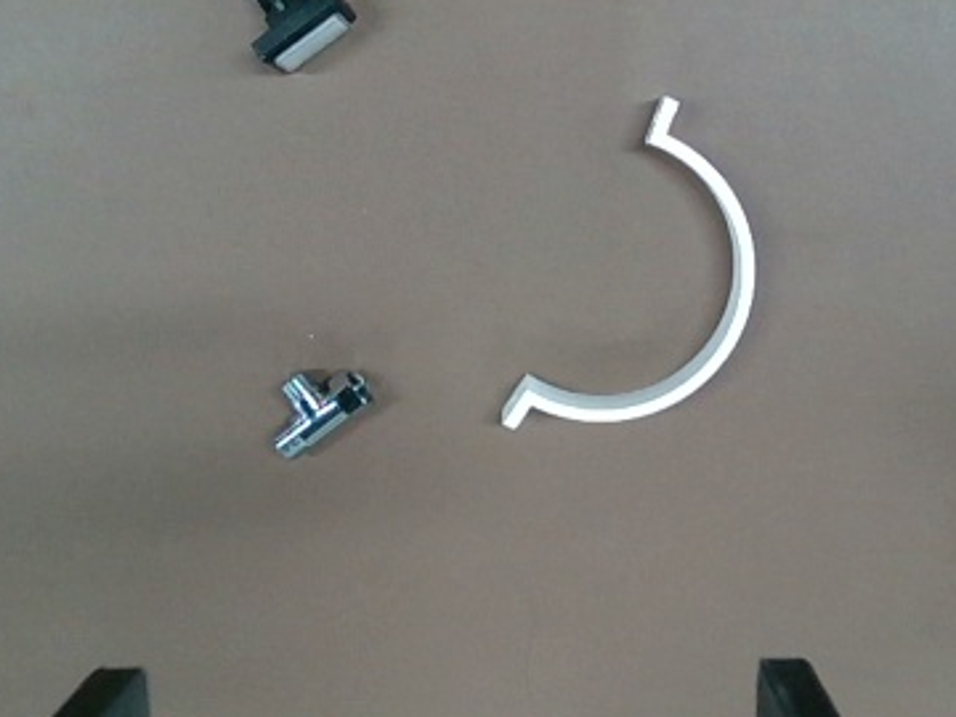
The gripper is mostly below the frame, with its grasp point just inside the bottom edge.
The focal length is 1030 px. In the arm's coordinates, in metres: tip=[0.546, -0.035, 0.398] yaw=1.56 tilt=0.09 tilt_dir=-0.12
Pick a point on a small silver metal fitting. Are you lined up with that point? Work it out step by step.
Small silver metal fitting: at (322, 407)
Spot straight below the gripper: (511, 283)
Error right in the image ≈ -0.103 m
Error up in the image ≈ -0.063 m
Image right, in the arm's axes = (cos(yaw), sin(yaw)) = (cos(1.56), sin(1.56)) = (0.011, 1.000)
Image up, in the arm's axes = (-sin(yaw), cos(yaw)) = (-1.000, 0.011)
Move = error right × image right + error up × image up = -0.103 × (0.011, 1.000) + (-0.063) × (-1.000, 0.011) = (0.062, -0.104) m
Goal = tip + move = (0.546, -0.035) + (0.062, -0.104) = (0.608, -0.139) m
Distance to move = √(0.062² + (-0.104)²) = 0.121 m
Lined up (within 0.02 m)? 0.121 ≥ 0.02, so no
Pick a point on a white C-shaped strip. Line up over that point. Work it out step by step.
White C-shaped strip: at (535, 394)
Spot straight below the gripper: (511, 283)
Error right in the image ≈ 0.011 m
Error up in the image ≈ -0.060 m
Image right, in the arm's axes = (cos(yaw), sin(yaw)) = (cos(1.56), sin(1.56)) = (0.011, 1.000)
Image up, in the arm's axes = (-sin(yaw), cos(yaw)) = (-1.000, 0.011)
Move = error right × image right + error up × image up = 0.011 × (0.011, 1.000) + (-0.060) × (-1.000, 0.011) = (0.060, 0.010) m
Goal = tip + move = (0.546, -0.035) + (0.060, 0.010) = (0.606, -0.025) m
Distance to move = √(0.060² + 0.010²) = 0.061 m
Lined up before the move (within 0.02 m)? 0.061 ≥ 0.02, so no
